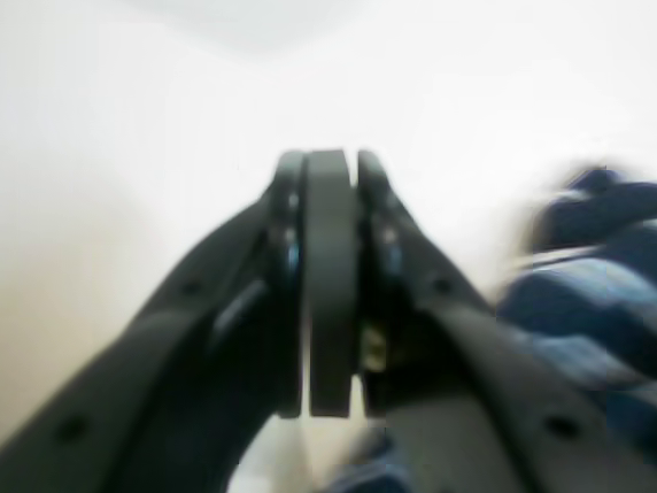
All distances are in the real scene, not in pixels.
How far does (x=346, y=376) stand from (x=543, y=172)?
5.34 inches

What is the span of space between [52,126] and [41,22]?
50mm

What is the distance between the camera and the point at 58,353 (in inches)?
8.84

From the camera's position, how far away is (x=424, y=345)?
8.2 centimetres

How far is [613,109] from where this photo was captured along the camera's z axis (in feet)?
0.69

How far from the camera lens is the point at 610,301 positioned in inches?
7.62

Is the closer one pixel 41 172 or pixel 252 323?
pixel 252 323

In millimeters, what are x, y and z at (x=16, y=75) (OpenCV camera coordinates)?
(-129, -71, 256)

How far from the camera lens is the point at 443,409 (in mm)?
79

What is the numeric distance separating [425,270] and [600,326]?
0.424 feet

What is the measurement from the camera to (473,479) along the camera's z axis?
0.07 m

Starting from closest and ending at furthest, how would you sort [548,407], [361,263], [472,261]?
[548,407] < [361,263] < [472,261]

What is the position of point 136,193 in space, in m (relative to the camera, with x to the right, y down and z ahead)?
(-0.072, -0.020, 0.234)

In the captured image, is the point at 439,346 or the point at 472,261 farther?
the point at 472,261

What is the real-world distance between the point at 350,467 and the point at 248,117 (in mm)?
129

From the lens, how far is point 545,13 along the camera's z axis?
0.728 feet

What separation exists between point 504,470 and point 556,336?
14.4 centimetres

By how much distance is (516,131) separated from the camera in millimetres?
216

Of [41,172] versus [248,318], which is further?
[41,172]

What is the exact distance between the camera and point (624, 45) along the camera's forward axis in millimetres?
215

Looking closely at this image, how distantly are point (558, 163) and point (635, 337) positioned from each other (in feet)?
0.20

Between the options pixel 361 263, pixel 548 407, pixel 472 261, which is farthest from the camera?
pixel 472 261

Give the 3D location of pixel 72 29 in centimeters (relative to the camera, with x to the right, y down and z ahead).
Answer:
(-10.6, -9.1, 25.6)
